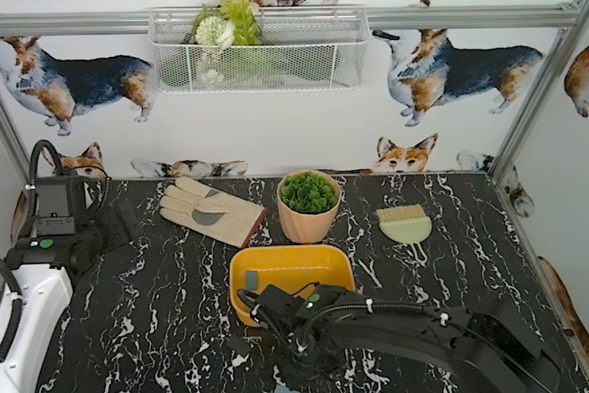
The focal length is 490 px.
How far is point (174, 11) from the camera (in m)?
0.926
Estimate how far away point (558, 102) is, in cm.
103.7
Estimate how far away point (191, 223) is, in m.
1.140
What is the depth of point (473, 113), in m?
1.142
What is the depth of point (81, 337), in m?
0.969
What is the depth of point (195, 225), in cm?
113.4
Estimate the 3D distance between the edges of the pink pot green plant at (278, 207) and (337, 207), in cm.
12.8
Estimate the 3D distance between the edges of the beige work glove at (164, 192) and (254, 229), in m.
0.244
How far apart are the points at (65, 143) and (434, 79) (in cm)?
86.3
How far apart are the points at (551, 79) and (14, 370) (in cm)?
113.0
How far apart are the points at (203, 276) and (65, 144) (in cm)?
46.9
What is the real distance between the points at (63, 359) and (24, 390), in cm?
51.5
